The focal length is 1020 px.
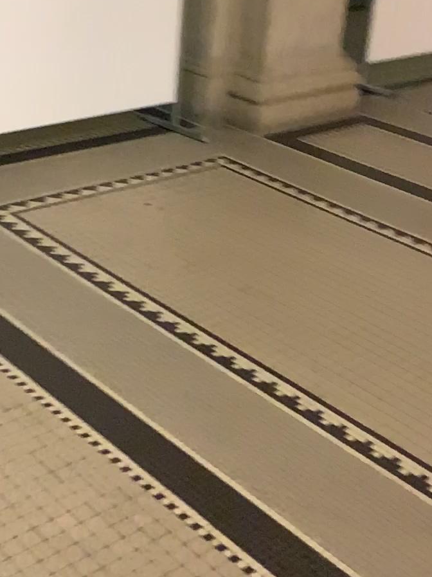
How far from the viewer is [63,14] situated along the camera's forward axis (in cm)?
404

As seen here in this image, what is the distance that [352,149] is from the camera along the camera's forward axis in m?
4.58

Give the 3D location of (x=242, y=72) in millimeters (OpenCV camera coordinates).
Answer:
(124, -1013, 4752)

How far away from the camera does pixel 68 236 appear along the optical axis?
349cm

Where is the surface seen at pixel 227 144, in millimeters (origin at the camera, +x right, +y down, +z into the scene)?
(52, -636, 4512)

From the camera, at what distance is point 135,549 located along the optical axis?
2128 mm

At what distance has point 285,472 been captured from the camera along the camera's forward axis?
7.92 feet

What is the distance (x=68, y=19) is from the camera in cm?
406

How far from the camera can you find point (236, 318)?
307cm

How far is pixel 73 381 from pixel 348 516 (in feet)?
2.62

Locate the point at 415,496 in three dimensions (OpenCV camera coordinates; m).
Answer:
(0.44, 0.46, 2.37)

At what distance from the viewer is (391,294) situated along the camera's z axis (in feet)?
10.8

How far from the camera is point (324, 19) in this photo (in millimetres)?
4799
